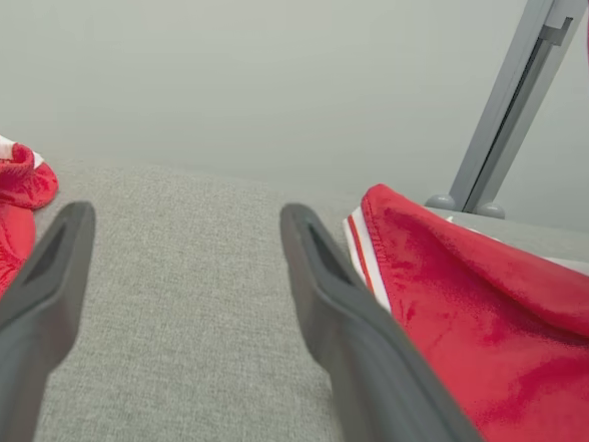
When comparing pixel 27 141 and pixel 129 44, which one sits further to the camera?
pixel 27 141

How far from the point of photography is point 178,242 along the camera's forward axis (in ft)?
1.029

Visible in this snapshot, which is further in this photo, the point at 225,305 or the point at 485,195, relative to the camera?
the point at 485,195

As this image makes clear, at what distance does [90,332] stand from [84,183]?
0.544ft

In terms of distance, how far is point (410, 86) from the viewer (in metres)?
0.669

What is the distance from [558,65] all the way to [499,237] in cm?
36.2

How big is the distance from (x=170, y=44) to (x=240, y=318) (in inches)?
18.89

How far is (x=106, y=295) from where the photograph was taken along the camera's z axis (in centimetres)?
25.7

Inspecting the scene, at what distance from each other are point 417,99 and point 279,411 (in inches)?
21.43

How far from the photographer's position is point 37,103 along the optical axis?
662 millimetres

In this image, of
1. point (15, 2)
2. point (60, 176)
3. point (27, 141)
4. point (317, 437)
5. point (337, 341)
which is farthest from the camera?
point (27, 141)

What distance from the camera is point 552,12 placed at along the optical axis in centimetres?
63.5

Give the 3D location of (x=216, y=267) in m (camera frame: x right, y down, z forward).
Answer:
(-0.047, 0.029, 0.299)

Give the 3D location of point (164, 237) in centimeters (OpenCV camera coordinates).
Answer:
(-8.5, 1.1, 31.5)

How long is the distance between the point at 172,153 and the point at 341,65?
26.8 cm

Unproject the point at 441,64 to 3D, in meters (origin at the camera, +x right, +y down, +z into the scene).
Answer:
(0.185, -0.200, 0.655)

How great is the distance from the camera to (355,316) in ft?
0.258

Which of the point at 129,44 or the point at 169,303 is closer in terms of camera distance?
the point at 169,303

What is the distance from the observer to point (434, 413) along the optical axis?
66mm

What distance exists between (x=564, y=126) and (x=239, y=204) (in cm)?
52.5

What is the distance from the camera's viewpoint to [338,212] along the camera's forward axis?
394 mm

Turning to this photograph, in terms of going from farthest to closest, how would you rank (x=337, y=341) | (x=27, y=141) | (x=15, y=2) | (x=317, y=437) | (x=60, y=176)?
(x=27, y=141), (x=15, y=2), (x=60, y=176), (x=317, y=437), (x=337, y=341)

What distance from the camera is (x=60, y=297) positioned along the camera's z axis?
0.078 m
